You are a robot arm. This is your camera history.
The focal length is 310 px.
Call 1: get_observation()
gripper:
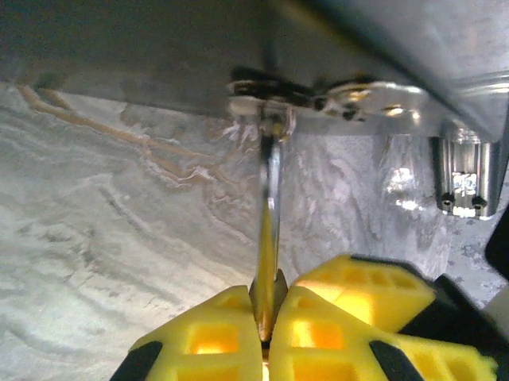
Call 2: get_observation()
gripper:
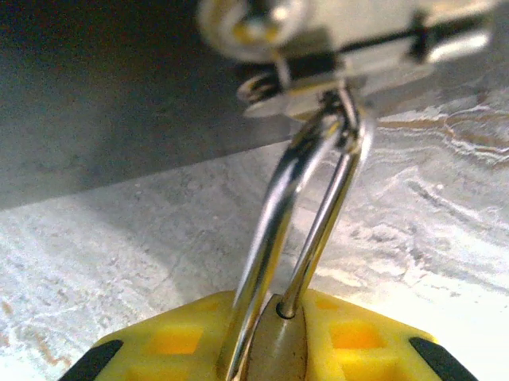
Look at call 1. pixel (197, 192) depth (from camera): 12.3 cm
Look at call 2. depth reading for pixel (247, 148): 9.1 cm
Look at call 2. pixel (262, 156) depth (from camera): 9.5 cm
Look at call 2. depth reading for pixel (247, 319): 6.0 cm
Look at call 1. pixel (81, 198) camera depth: 9.1 cm
